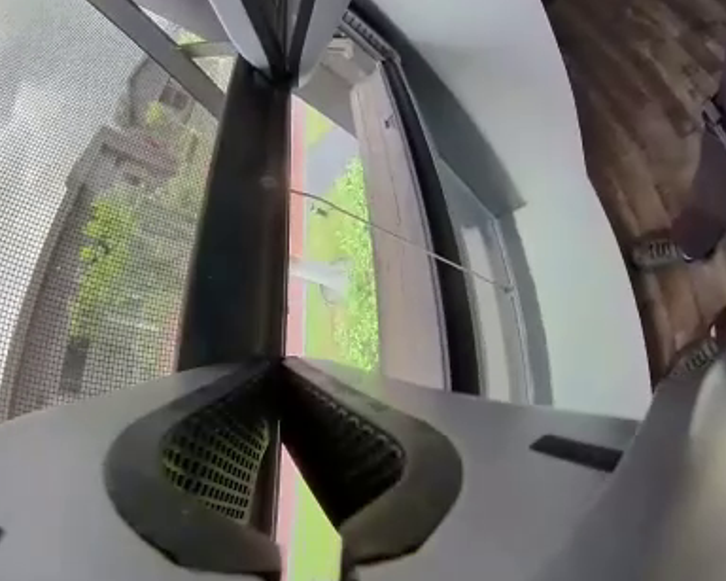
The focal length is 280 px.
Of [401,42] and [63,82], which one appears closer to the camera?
[63,82]

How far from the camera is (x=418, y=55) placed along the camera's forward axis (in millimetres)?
464

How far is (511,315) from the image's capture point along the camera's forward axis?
1.124 m

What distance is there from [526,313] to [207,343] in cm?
122.5

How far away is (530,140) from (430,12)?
50.4 cm

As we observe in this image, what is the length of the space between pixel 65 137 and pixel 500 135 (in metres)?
0.934

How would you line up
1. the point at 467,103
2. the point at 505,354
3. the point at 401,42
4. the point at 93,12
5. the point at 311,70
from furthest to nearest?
the point at 505,354, the point at 467,103, the point at 401,42, the point at 93,12, the point at 311,70

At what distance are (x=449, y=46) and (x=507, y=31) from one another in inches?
4.85

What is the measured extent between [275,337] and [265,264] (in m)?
0.031

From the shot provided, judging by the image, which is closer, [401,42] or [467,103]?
[401,42]

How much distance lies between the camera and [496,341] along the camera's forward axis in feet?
3.312

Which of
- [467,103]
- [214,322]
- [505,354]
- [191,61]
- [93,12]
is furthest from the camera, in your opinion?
[505,354]

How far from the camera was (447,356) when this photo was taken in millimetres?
291

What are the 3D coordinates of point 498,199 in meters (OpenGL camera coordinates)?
(0.511, 0.309, -1.037)

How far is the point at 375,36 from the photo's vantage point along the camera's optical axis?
1.257 feet

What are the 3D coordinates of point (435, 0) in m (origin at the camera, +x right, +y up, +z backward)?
(0.168, 0.472, -0.352)

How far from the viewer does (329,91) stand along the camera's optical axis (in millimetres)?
521

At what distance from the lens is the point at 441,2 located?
14.04 inches

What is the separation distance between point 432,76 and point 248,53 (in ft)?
1.809

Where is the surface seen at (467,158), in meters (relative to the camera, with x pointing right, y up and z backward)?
(0.324, 0.366, -0.797)

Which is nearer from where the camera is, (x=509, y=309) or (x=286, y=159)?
(x=286, y=159)

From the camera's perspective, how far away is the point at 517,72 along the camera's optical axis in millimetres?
515

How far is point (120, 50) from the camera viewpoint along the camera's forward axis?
0.230 metres
